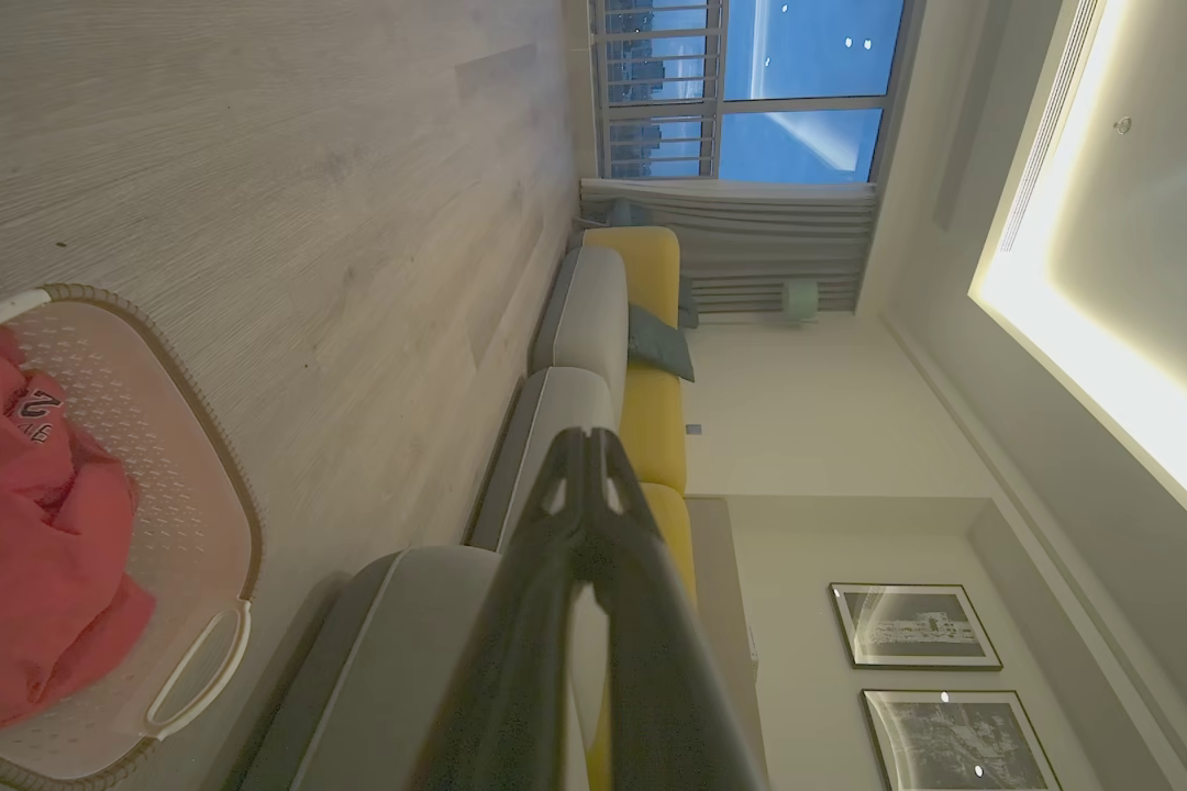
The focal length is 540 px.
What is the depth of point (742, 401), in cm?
346.4
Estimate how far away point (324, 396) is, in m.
0.837
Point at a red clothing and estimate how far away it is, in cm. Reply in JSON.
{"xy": [30, 608], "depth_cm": 30.8}
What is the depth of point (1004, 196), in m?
3.060
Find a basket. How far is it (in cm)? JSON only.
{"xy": [89, 338], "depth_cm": 36.6}
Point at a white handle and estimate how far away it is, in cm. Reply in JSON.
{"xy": [157, 726], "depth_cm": 37.0}
